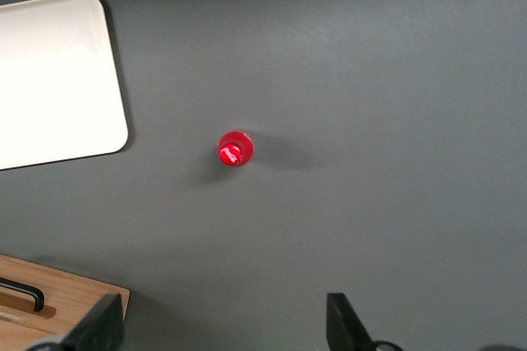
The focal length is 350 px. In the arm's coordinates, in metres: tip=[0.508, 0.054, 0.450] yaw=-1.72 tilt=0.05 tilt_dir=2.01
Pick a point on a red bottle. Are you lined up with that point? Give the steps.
Red bottle: at (236, 149)
Where the gripper would land: (249, 170)
Error right in the image ≈ -0.011 m
Error up in the image ≈ 0.047 m
Image right, in the arm's axes = (cos(yaw), sin(yaw)) = (cos(-1.72), sin(-1.72)) = (-0.149, -0.989)
Image up, in the arm's axes = (-sin(yaw), cos(yaw)) = (0.989, -0.149)
Move = error right × image right + error up × image up = -0.011 × (-0.149, -0.989) + 0.047 × (0.989, -0.149) = (0.048, 0.004) m
New position = tip + move = (0.508, 0.054) + (0.048, 0.004) = (0.556, 0.058) m
Length of the move = √(0.048² + 0.004²) = 0.048 m
Lined up (within 0.02 m)? 0.048 ≥ 0.02, so no
